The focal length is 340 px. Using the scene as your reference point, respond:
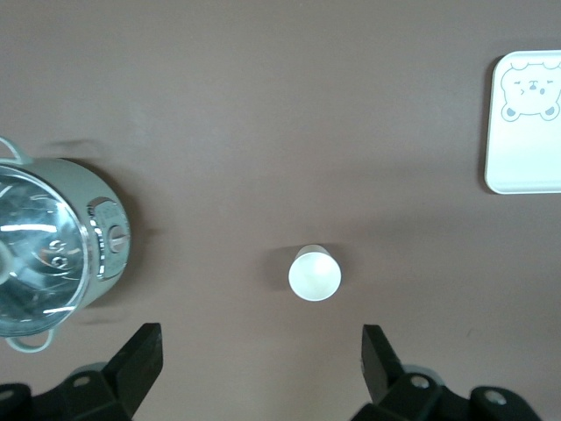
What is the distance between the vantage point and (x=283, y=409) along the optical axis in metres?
0.646

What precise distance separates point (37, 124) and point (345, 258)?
1.842ft

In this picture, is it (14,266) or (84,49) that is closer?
(14,266)

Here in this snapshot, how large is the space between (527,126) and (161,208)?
2.027ft

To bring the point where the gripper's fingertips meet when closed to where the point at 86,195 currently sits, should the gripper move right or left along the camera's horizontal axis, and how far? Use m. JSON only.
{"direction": "left", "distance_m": 0.272}

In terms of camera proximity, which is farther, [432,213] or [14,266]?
[432,213]

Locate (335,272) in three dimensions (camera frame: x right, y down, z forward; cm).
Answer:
(7.7, 8.6, 50.6)

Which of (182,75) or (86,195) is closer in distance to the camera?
(86,195)

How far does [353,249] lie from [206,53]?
0.402 metres

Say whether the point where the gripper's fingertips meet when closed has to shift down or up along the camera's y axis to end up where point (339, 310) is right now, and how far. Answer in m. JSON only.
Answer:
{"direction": "down", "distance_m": 0.111}

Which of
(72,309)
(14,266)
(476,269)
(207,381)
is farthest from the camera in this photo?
(207,381)

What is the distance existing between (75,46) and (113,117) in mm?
121

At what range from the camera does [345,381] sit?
635mm

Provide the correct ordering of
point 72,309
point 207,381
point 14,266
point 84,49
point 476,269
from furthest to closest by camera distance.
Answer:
point 207,381 > point 476,269 > point 84,49 > point 72,309 > point 14,266

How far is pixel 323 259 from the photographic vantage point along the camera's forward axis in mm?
505

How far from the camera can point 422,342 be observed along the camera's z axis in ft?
2.031

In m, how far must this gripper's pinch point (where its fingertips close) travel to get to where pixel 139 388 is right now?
0.057

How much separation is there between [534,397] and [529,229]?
1.079 ft

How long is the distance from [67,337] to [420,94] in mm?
752

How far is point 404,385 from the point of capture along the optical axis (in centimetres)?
10.3

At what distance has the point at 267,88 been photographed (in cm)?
54.1

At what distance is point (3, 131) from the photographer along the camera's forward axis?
55.5 centimetres

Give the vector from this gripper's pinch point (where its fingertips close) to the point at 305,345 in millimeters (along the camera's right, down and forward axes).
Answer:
(51, 178, 458)

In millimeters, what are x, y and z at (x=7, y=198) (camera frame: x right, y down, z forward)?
(-407, -23, 497)

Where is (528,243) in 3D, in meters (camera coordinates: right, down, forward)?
(0.425, 0.050, 0.584)

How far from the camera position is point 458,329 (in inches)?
24.17

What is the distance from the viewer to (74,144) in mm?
559
